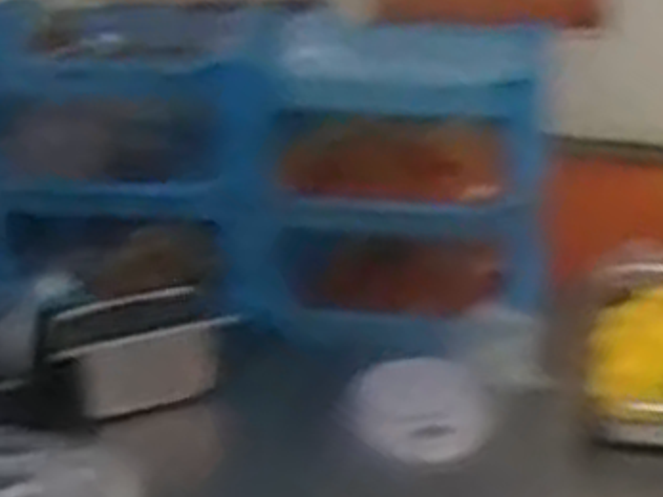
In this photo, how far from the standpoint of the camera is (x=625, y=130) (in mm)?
1690

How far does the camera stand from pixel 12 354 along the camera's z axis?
1477 millimetres

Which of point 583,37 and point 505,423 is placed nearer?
point 505,423

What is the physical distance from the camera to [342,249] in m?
1.57

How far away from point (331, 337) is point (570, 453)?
0.952 feet

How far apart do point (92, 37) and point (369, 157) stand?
351 mm

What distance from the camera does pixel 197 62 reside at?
62.42 inches

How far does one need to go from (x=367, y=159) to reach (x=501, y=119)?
6.05 inches

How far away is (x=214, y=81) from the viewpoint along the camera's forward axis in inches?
62.16

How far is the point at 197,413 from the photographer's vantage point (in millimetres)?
1508

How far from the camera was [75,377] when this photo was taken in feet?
4.83

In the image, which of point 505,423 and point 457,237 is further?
point 457,237

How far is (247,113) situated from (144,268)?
0.20m

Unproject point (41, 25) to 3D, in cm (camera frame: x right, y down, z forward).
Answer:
(-31.6, -24.6, 165.0)

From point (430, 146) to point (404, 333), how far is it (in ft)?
0.68

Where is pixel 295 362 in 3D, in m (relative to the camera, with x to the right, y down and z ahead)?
(-0.037, 0.120, 1.546)

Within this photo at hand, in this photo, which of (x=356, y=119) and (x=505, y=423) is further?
(x=356, y=119)

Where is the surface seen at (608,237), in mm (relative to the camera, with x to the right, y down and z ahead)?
(307, -11, 1580)

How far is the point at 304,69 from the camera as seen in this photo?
62.23 inches

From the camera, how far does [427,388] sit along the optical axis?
1.45m

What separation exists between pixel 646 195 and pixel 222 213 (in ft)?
1.53
